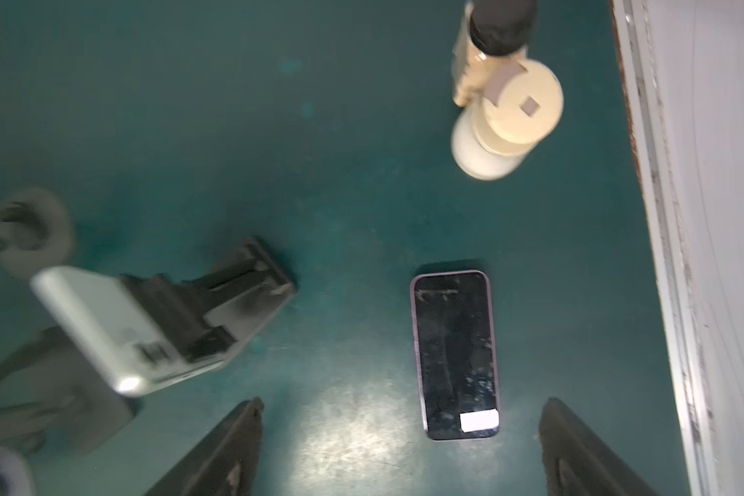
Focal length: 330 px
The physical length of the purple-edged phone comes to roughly 5.7 inches.
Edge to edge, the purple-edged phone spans 2.8 inches.
